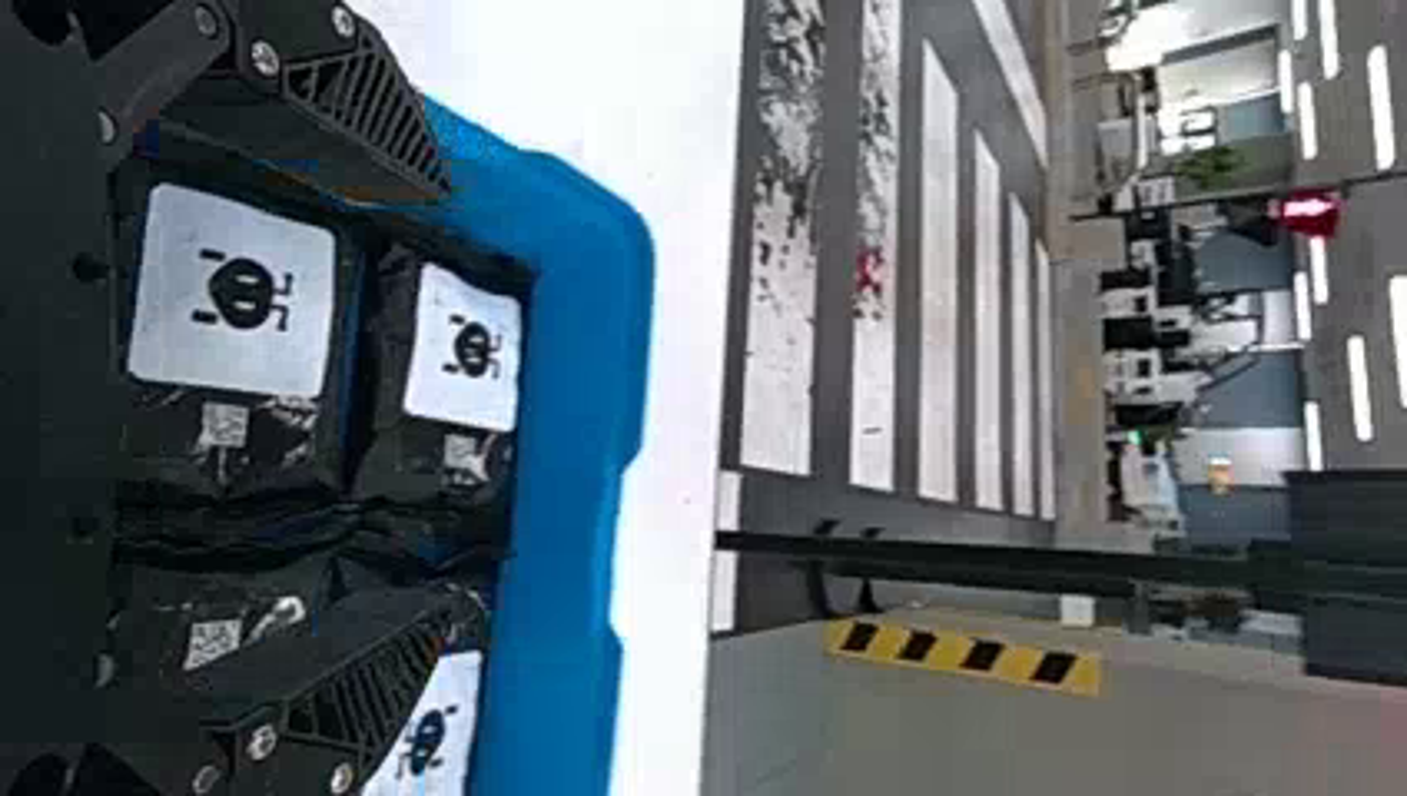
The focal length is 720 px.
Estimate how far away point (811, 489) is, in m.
2.319
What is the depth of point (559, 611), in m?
0.327
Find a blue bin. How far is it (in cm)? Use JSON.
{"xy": [525, 207], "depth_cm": 32.4}
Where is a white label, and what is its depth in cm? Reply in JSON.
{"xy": [230, 330], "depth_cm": 24.4}
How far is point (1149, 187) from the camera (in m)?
6.578
